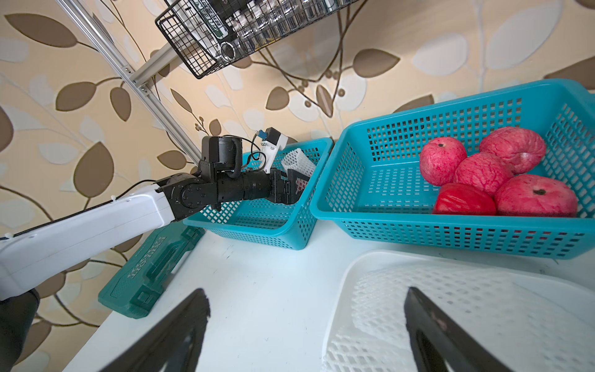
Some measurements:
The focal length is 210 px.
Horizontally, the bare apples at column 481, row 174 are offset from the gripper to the right.
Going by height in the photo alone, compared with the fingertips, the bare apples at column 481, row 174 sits higher.
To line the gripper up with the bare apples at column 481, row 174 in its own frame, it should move 10.0 inches right and 1.4 inches down.
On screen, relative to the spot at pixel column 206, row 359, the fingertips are higher.
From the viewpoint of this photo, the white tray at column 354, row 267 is 11.3 inches away.
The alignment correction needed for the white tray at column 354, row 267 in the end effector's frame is 2.8 inches right and 5.4 inches down.
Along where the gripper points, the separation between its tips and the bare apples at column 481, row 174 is 8.3 inches.
